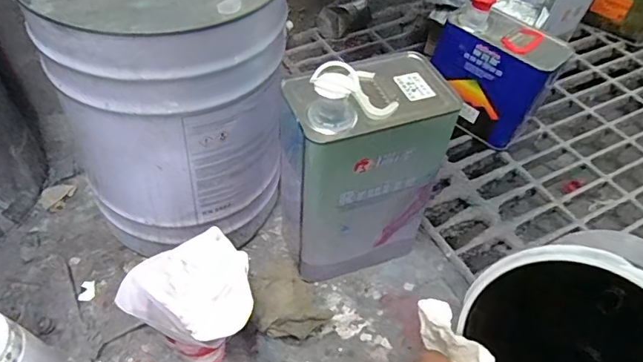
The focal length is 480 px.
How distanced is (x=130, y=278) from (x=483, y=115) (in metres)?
0.578

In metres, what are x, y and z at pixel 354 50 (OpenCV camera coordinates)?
(0.066, -0.260, 0.973)

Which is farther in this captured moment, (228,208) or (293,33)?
(293,33)

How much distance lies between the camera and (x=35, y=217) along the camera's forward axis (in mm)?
661

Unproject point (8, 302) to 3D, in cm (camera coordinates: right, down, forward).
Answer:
(-38.3, 14.9, 57.2)

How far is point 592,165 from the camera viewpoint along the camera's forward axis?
32.07 inches

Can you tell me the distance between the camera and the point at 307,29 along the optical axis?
39.30 inches

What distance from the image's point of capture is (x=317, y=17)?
974mm

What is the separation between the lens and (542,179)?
0.777 meters

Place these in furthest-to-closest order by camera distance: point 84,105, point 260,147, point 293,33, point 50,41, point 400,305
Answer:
point 293,33, point 400,305, point 260,147, point 84,105, point 50,41

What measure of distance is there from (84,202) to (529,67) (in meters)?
0.665

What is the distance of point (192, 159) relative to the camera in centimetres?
50.0

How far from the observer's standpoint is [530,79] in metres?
0.712

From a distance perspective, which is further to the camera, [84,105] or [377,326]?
[377,326]

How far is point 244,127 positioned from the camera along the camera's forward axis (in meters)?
0.511

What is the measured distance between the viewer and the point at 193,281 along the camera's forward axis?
51.3cm

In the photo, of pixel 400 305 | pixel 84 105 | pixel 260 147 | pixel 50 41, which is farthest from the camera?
pixel 400 305

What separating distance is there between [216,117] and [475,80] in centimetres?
44.8

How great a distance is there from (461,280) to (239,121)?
365 mm

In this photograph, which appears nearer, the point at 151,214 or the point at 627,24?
the point at 151,214

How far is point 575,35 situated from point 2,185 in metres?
1.127

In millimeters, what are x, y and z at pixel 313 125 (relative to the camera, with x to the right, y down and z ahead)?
(-8, -53, 461)
